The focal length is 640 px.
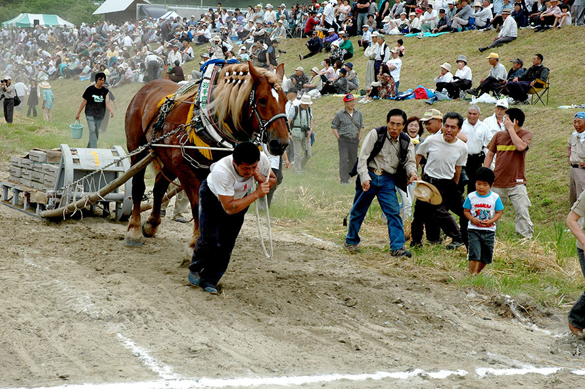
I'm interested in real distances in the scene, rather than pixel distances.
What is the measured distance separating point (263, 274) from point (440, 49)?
647 inches

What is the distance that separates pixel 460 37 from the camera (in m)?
21.7

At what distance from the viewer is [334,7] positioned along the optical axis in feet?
88.8

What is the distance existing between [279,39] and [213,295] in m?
25.9

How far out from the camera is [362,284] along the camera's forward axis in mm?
6664

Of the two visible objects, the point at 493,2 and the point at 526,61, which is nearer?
the point at 526,61

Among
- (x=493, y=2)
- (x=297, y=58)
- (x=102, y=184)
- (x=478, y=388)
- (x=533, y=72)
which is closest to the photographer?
(x=478, y=388)

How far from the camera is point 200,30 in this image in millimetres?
34656

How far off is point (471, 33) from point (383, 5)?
5.49m

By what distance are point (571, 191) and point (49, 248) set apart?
24.9 ft

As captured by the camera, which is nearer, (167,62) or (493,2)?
(493,2)

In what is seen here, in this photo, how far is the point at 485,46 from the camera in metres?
19.8

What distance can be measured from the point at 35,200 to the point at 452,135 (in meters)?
5.85

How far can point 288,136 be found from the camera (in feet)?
20.1

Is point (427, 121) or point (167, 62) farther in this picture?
point (167, 62)

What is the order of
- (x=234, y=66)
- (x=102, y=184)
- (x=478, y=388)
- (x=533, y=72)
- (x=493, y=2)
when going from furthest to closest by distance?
(x=493, y=2) → (x=533, y=72) → (x=102, y=184) → (x=234, y=66) → (x=478, y=388)

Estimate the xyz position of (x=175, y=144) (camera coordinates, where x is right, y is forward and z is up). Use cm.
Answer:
(-129, 709, 56)

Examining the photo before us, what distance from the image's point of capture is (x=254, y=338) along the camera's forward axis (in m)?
5.07

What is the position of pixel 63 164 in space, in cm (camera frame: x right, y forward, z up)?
(-311, 870, 41)

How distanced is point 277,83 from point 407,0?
20.2 m

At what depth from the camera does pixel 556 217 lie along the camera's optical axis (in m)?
10.6

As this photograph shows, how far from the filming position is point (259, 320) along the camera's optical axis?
5.49m

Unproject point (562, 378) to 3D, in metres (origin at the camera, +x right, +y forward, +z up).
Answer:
(1.97, 4.68, -1.34)
